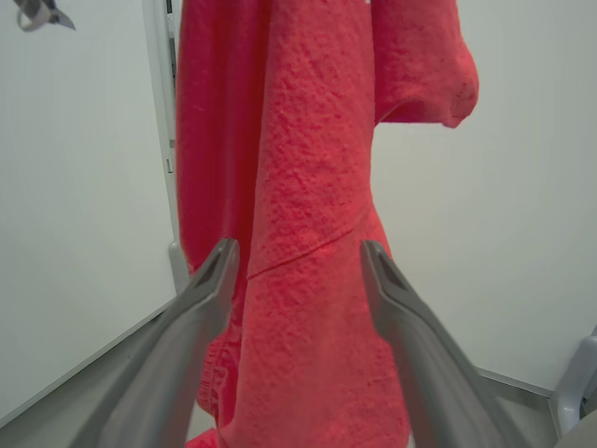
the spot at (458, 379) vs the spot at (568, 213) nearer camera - the spot at (458, 379)
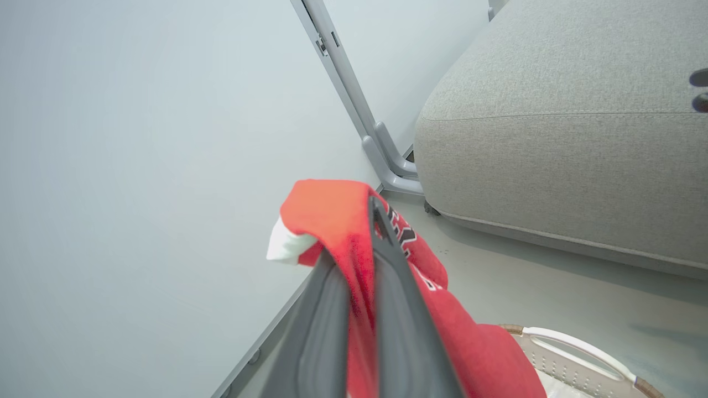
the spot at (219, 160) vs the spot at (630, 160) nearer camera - the spot at (630, 160)
